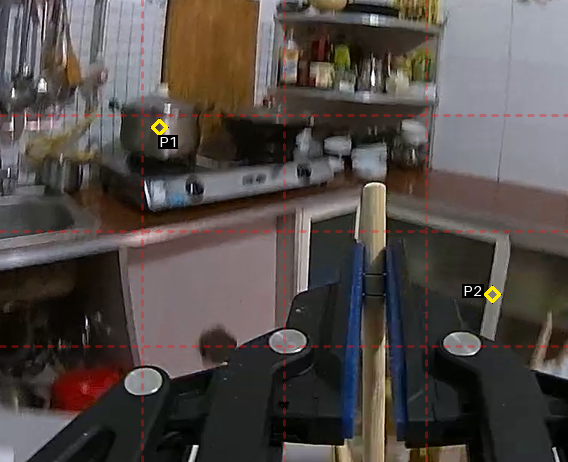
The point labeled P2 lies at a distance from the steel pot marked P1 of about four feet.
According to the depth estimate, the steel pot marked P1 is four feet from the camera.
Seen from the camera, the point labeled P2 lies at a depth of four feet.
